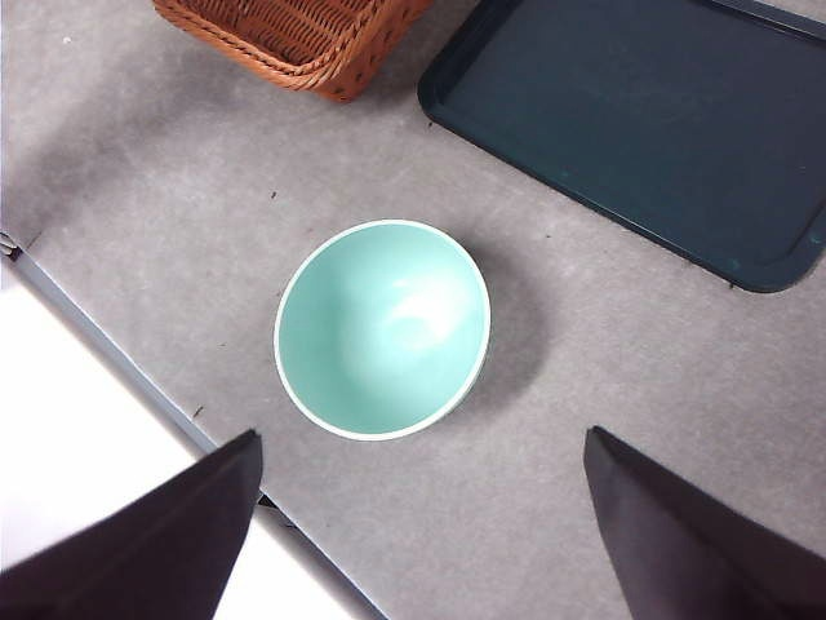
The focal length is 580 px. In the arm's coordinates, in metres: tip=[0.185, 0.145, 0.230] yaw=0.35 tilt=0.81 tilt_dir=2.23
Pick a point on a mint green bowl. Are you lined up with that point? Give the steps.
Mint green bowl: at (383, 330)
Where the gripper would land if lowered straight down: (540, 507)
Offset right in the picture ~ -0.087 m
Offset up in the picture ~ 0.103 m
Picture right, in the arm's axes = (cos(yaw), sin(yaw)) = (cos(0.35), sin(0.35)) = (0.939, 0.343)
Picture up, in the arm's axes = (-sin(yaw), cos(yaw)) = (-0.343, 0.939)
Move = offset right * picture right + offset up * picture up = -0.087 * (0.939, 0.343) + 0.103 * (-0.343, 0.939) = (-0.117, 0.067) m
Goal = tip + move = (0.185, 0.145) + (-0.117, 0.067) = (0.068, 0.212) m
Length of the move = sqrt((-0.117)**2 + 0.067**2) = 0.135 m
Lined up (within 0.02 m)? 0.135 >= 0.02, so no
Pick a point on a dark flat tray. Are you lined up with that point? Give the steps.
Dark flat tray: at (645, 123)
Where the gripper would land if lowered straight down: (540, 507)
Offset right in the picture ~ 0.080 m
Offset up in the picture ~ 0.221 m
Picture right, in the arm's axes = (cos(yaw), sin(yaw)) = (cos(0.35), sin(0.35)) = (0.939, 0.343)
Picture up, in the arm's axes = (-sin(yaw), cos(yaw)) = (-0.343, 0.939)
Move = offset right * picture right + offset up * picture up = 0.080 * (0.939, 0.343) + 0.221 * (-0.343, 0.939) = (-0.001, 0.235) m
Goal = tip + move = (0.185, 0.145) + (-0.001, 0.235) = (0.184, 0.380) m
Length of the move = sqrt((-0.001)**2 + 0.235**2) = 0.235 m
Lined up (within 0.02 m)? 0.235 >= 0.02, so no
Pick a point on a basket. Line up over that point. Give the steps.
Basket: at (291, 39)
Where the gripper would land if lowered straight down: (540, 507)
Offset right in the picture ~ -0.164 m
Offset up in the picture ~ 0.342 m
Picture right, in the arm's axes = (cos(yaw), sin(yaw)) = (cos(0.35), sin(0.35)) = (0.939, 0.343)
Picture up, in the arm's axes = (-sin(yaw), cos(yaw)) = (-0.343, 0.939)
Move = offset right * picture right + offset up * picture up = -0.164 * (0.939, 0.343) + 0.342 * (-0.343, 0.939) = (-0.271, 0.265) m
Goal = tip + move = (0.185, 0.145) + (-0.271, 0.265) = (-0.086, 0.410) m
Length of the move = sqrt((-0.271)**2 + 0.265**2) = 0.379 m
Lined up before moving (within 0.02 m)? 0.379 >= 0.02, so no
